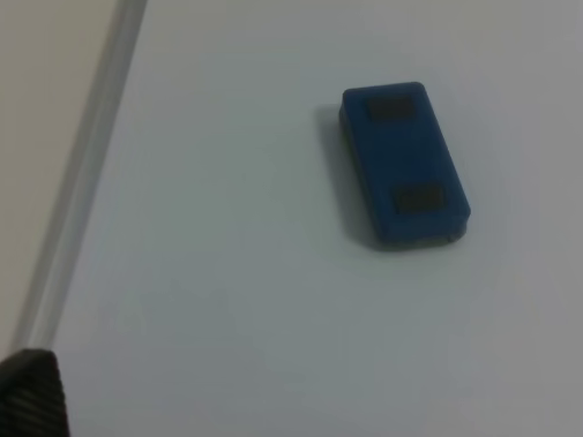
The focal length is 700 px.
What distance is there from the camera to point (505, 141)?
18.41 inches

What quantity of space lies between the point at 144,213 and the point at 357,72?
7.05 inches

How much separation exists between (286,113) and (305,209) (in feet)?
0.247

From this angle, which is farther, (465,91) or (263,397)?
(465,91)

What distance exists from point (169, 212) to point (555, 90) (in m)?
0.278

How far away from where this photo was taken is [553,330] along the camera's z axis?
402mm

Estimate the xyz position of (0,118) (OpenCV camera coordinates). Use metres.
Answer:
(-0.190, -0.066, 0.467)

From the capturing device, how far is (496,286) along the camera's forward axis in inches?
16.37

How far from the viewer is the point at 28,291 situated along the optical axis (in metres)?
0.410

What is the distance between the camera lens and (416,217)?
414 millimetres

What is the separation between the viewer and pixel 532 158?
0.461 metres

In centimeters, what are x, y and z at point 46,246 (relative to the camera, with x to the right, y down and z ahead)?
(-14.6, 1.7, 42.4)

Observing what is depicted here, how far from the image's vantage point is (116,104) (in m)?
0.477

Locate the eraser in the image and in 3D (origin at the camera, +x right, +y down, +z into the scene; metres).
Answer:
(403, 165), at (0.069, -0.033, 0.430)

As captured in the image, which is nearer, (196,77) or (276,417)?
(276,417)

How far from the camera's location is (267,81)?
48.9cm

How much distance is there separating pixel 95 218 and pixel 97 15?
16.6 cm
